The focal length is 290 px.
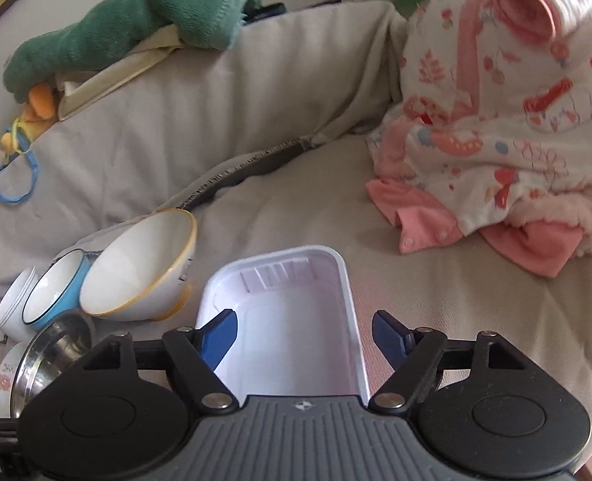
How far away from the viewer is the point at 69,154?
1.370 ft

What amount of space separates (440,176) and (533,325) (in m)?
0.182

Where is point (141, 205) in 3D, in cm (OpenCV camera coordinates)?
(-30.4, -7.0, 51.4)

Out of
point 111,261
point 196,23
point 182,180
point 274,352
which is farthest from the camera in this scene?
point 182,180

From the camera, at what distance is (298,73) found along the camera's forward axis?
1.548 feet

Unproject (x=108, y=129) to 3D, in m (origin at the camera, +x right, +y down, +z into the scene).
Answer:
(-0.346, -0.204, 0.428)

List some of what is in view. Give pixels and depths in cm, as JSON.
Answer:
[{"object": "yellow-rimmed bowl", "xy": [137, 265], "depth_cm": 30.4}, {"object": "white foam tray", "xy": [296, 330], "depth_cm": 19.7}]

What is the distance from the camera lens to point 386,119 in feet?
1.432

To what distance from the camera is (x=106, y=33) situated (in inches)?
11.86

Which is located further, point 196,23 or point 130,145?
point 130,145

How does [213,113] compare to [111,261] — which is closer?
[111,261]

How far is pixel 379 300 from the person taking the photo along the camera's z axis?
0.225 meters

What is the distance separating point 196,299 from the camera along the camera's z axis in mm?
284

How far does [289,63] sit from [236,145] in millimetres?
181

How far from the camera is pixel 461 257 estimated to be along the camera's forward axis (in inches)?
9.05

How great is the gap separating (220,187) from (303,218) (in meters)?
0.180

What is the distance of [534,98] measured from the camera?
0.666 feet

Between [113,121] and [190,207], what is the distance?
0.233 meters
